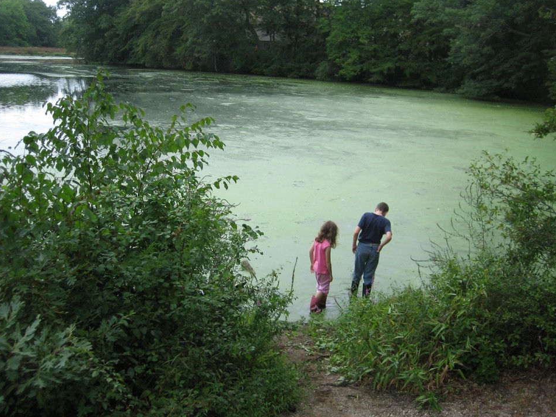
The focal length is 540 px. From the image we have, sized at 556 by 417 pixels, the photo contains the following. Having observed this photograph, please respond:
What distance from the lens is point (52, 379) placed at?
192 centimetres

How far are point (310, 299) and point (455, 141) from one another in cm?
837

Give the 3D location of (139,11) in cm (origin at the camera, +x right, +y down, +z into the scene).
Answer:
(-983, -1391, 3796)

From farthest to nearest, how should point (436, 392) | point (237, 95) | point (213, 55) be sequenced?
point (213, 55) → point (237, 95) → point (436, 392)

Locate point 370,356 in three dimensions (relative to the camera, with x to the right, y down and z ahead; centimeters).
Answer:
(59, 94, 340)

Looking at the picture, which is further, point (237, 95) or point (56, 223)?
point (237, 95)

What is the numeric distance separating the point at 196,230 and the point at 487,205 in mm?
5381

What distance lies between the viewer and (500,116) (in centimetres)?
1701

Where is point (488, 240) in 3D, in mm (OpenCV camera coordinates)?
(2335, 356, 5946)

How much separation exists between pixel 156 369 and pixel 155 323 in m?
0.25

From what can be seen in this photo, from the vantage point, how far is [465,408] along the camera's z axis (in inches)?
118

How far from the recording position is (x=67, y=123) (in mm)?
2859

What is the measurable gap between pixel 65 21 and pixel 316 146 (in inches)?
1683

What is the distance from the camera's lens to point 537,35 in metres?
21.6

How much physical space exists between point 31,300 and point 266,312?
1377mm

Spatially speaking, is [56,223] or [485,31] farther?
[485,31]

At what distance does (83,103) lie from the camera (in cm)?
291

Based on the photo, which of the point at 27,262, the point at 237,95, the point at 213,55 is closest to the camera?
the point at 27,262

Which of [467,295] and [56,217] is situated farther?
[467,295]

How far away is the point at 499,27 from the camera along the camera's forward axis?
21.1 m

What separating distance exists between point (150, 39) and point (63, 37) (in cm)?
1108

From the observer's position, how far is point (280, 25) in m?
34.4

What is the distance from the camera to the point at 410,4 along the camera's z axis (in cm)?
2921
